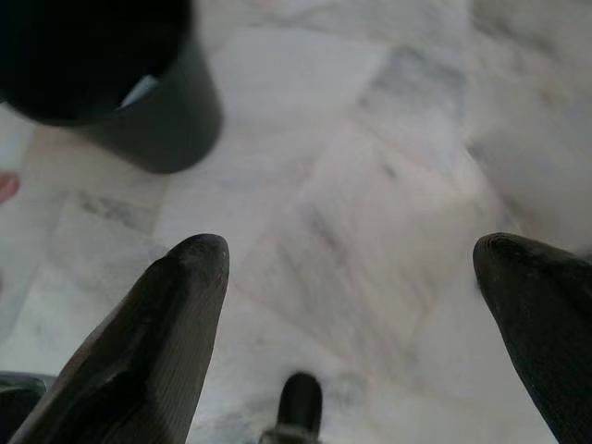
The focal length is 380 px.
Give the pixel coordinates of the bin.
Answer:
(101, 83)

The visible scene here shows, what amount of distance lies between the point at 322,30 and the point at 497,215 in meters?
0.539

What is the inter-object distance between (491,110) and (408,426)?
0.634m

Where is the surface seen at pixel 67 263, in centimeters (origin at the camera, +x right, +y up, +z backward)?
(-44.0, -8.9, -73.2)

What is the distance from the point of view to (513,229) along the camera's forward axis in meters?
0.702

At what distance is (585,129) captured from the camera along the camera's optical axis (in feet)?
2.644

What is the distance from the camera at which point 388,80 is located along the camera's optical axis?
77.3 cm

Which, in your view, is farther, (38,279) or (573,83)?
(573,83)

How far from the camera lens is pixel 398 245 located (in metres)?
0.687

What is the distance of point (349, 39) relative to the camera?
0.815 m

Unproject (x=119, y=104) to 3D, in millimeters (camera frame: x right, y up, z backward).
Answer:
(-369, 243, -796)

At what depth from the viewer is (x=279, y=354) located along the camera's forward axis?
2.161ft

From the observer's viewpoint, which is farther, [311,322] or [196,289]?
[311,322]

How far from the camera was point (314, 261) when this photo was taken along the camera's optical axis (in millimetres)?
690

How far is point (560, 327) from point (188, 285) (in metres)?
0.070

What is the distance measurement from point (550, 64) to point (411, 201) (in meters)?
0.496

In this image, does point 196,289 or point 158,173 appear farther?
point 158,173

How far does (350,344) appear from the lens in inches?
25.80
